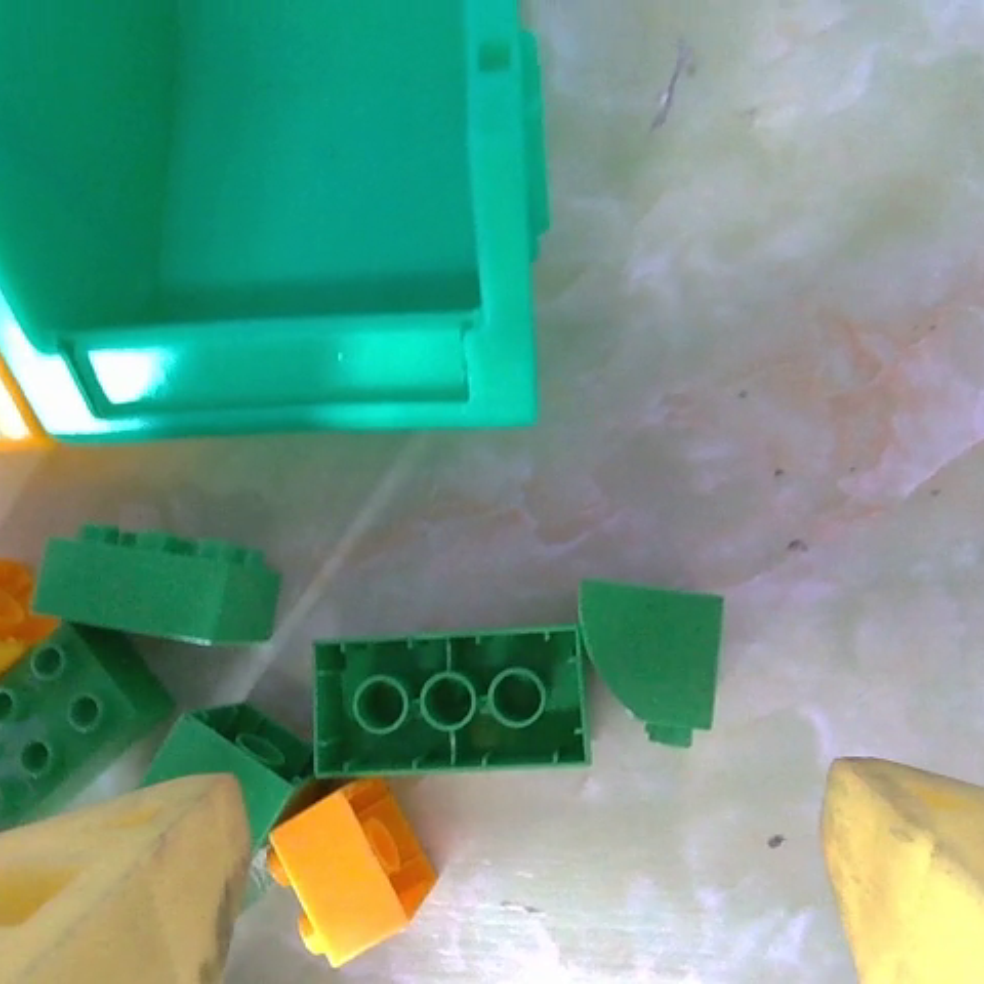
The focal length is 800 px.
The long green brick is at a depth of 189 mm.
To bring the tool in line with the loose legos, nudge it left.
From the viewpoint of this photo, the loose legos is 187 mm away.
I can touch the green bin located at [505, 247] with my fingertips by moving 4 mm left, 50 mm up and 95 mm forward.
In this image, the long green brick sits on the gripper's left.
